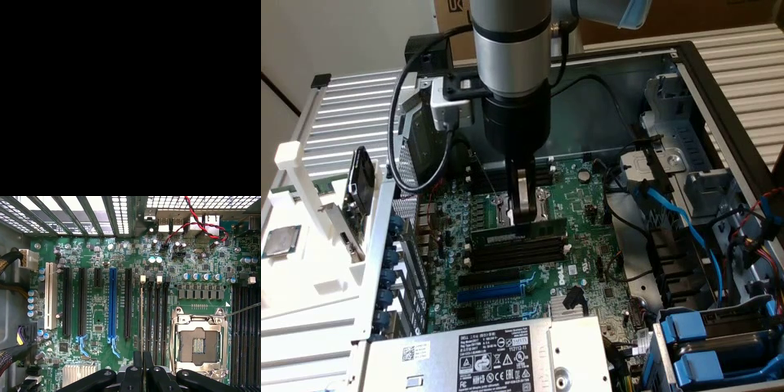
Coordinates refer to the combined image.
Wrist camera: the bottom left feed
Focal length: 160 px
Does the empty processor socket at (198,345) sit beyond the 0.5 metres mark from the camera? nope
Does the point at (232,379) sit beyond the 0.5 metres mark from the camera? nope
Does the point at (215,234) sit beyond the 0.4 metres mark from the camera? nope
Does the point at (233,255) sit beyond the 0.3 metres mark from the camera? nope
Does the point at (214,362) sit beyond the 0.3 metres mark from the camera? nope
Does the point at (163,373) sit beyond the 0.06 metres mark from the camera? yep
